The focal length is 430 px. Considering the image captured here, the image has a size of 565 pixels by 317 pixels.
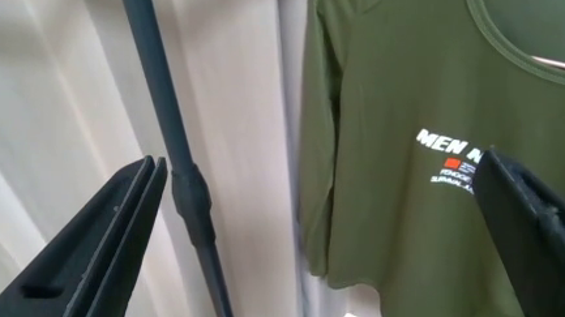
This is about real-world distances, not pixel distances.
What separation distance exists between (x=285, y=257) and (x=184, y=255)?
0.585 ft

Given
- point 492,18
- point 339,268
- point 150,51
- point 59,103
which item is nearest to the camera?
point 150,51

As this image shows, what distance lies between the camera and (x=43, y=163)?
55.5 centimetres

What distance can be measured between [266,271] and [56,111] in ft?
1.50

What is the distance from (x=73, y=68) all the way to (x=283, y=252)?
17.48 inches

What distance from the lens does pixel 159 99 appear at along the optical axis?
263 millimetres

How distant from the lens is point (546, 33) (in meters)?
0.35

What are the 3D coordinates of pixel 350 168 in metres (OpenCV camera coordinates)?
(0.086, 0.014, 0.549)

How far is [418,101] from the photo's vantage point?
443 mm

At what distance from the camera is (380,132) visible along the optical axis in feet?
1.62

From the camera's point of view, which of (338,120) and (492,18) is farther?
(338,120)

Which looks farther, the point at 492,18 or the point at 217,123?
the point at 217,123

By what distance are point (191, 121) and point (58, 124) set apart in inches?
6.39

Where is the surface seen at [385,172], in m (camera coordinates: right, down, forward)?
(0.126, 0.018, 0.527)

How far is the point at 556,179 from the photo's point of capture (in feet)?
1.26

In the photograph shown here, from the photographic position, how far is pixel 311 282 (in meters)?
0.83

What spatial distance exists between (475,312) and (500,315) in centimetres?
4.6

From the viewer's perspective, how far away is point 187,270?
2.411ft

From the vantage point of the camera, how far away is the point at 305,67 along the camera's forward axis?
0.49 m

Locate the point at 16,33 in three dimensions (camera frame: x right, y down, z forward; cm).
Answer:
(-27.9, -13.1, 45.3)

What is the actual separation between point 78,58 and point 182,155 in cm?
26.7

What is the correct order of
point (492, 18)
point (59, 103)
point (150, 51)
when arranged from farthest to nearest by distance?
point (59, 103), point (492, 18), point (150, 51)

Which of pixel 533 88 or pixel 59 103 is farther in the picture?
pixel 59 103
